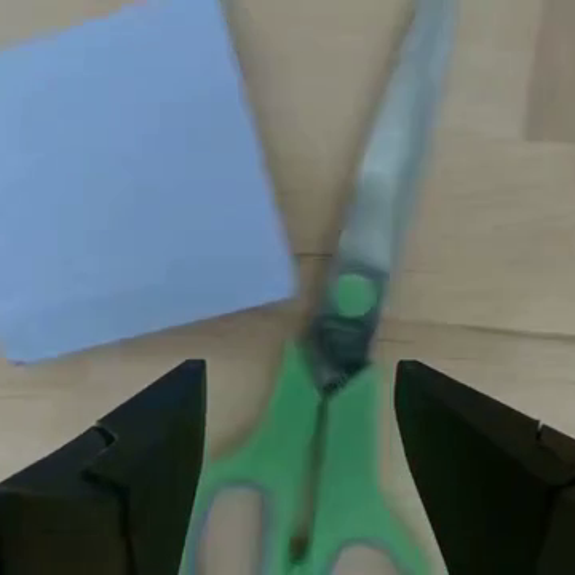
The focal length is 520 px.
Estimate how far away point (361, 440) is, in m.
0.130
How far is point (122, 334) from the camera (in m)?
0.128
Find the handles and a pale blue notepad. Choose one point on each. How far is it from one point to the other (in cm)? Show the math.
Handles: at (302, 479), depth: about 13.3 cm
Pale blue notepad: at (111, 173), depth: about 12.4 cm
Difference across the image: about 9.0 cm
Depth difference = 13.3 - 12.4 = 0.9 cm
Straight-line distance = sqrt(difference across the image^2 + depth difference^2) = sqrt(9.0^2 + 0.9^2) = 9.0 cm
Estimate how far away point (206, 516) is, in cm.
14.0
